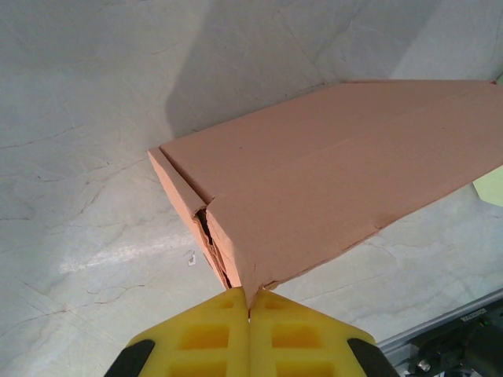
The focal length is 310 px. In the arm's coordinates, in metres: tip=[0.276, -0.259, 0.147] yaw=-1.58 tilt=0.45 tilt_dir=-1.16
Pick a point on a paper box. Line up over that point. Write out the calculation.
Paper box: at (277, 188)
Spot straight below the gripper: (170, 195)
Offset right in the image ≈ 0.017 m
Offset up in the image ≈ 0.031 m
Image right, in the arm's axes = (cos(yaw), sin(yaw)) = (cos(-1.58), sin(-1.58)) = (-0.009, -1.000)
Image up, in the arm's axes = (-sin(yaw), cos(yaw)) = (1.000, -0.009)
Move = offset right × image right + offset up × image up = 0.017 × (-0.009, -1.000) + 0.031 × (1.000, -0.009) = (0.031, -0.017) m
Goal = tip + move = (0.276, -0.259) + (0.031, -0.017) = (0.307, -0.276) m
Distance to move = √(0.031² + (-0.017)²) = 0.035 m
Lined up before moving (within 0.02 m)? 0.035 ≥ 0.02, so no
